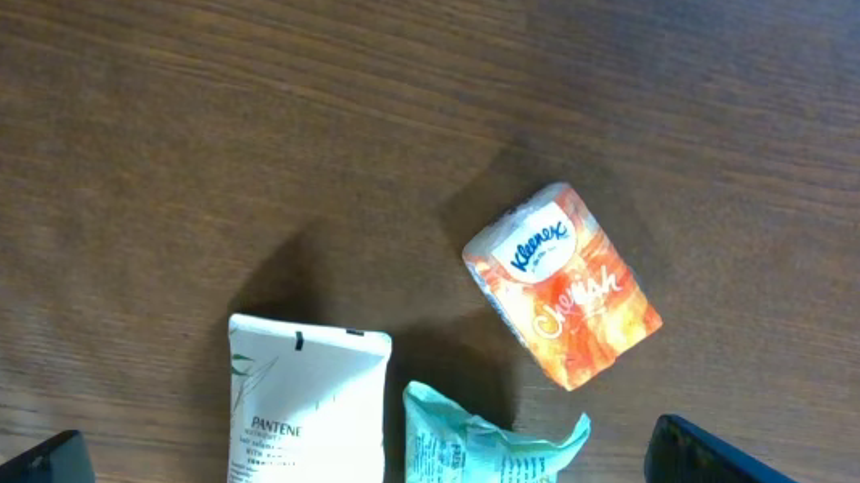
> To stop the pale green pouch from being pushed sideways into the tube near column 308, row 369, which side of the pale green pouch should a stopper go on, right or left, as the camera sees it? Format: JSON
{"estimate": "left"}
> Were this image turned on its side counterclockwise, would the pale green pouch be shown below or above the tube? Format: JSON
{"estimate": "above"}
